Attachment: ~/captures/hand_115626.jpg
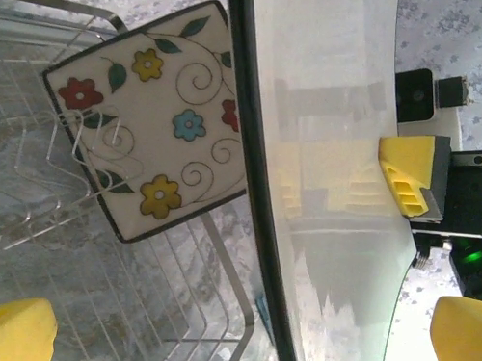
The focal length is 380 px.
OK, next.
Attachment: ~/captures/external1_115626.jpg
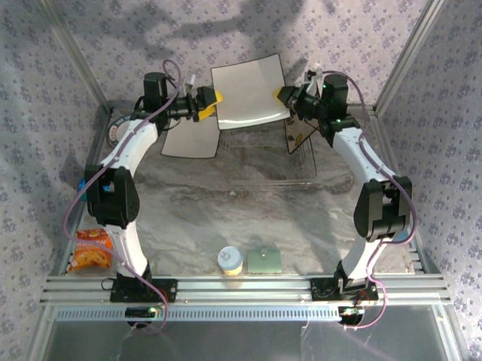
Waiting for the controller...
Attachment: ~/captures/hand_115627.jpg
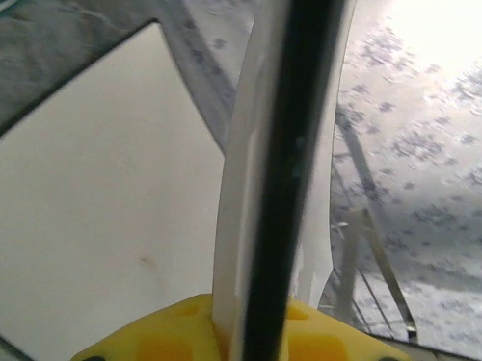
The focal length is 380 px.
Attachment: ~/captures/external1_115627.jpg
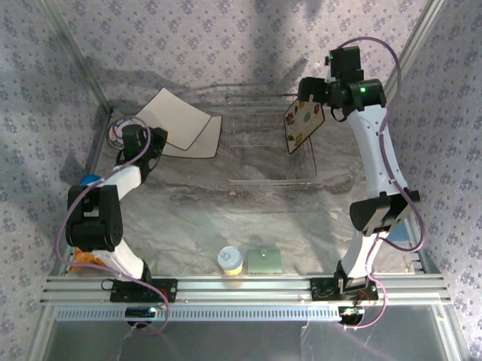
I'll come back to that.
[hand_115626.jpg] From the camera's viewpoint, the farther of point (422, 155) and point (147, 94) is point (147, 94).
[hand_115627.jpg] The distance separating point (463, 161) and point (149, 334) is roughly 41 cm.
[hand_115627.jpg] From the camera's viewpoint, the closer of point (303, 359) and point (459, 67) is point (303, 359).
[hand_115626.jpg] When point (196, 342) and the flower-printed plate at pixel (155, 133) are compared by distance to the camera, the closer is the flower-printed plate at pixel (155, 133).
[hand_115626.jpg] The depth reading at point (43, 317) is 9 cm.
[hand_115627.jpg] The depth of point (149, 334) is 7 cm.
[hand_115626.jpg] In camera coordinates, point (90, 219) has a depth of 44 cm.
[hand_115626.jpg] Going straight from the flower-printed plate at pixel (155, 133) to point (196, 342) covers 30 cm.
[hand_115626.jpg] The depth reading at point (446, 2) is 64 cm.
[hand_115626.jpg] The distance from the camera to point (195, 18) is 41 cm.
